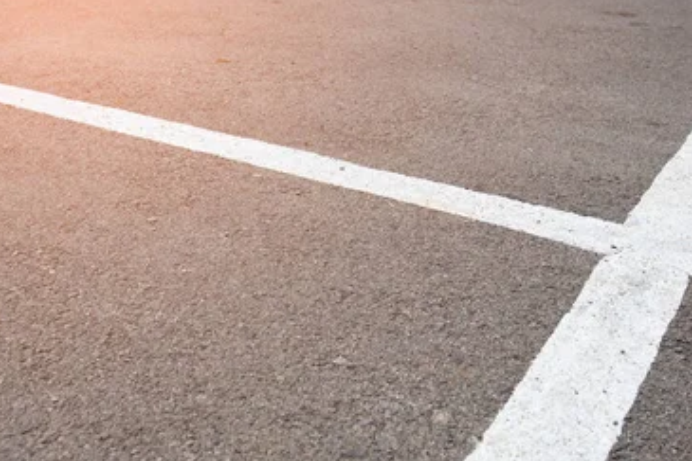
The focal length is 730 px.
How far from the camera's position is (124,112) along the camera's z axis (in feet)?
8.88

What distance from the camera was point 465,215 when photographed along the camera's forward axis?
209cm

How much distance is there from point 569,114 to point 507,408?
1.66m

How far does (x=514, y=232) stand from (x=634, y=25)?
8.17 ft

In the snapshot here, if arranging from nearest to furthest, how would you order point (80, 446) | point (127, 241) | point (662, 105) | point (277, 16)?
point (80, 446), point (127, 241), point (662, 105), point (277, 16)

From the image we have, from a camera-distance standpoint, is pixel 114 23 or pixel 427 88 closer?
pixel 427 88

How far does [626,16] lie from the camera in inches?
164

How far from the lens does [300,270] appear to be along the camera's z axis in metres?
1.82

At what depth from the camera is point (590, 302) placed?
1750 mm

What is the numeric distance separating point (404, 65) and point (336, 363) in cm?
212

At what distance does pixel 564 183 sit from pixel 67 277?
4.82 ft

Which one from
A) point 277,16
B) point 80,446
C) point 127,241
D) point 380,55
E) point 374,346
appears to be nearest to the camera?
point 80,446

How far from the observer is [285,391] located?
1451mm

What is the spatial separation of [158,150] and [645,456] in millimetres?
1699

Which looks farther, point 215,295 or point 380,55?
point 380,55

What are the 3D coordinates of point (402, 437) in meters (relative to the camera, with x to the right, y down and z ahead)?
(0.10, 0.37, 1.37)

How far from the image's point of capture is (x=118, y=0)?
4.40 meters

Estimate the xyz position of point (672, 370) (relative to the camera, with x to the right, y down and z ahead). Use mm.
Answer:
(641, 276, 1557)

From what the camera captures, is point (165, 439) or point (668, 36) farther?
point (668, 36)

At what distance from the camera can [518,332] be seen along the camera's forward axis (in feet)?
5.40

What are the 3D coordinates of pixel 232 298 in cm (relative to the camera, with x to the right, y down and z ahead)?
(-27, 16, 170)

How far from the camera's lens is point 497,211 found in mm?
2122

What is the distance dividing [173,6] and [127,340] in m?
3.26
